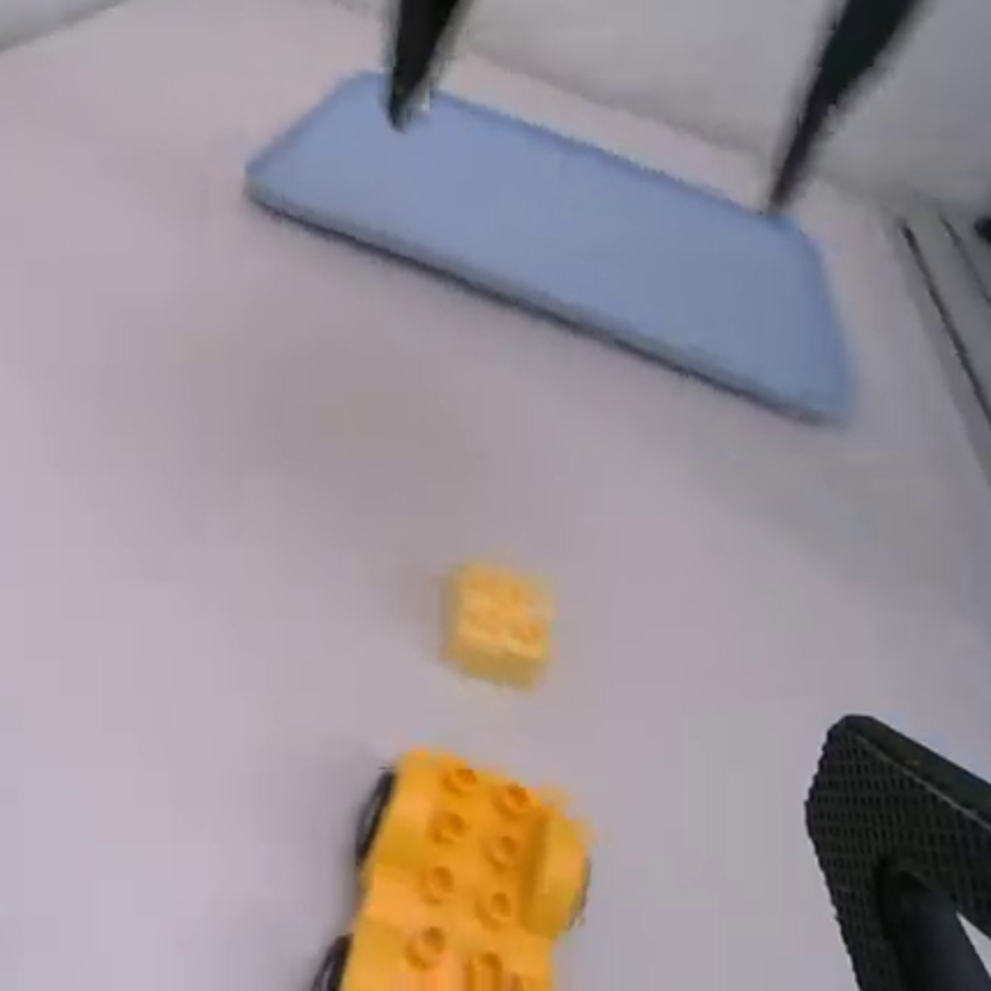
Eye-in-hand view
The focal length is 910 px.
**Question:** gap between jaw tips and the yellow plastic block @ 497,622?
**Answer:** 22.5 centimetres

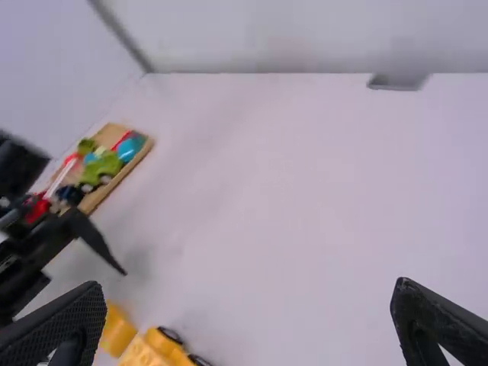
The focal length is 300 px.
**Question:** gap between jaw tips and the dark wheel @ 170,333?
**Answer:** 21.6 centimetres

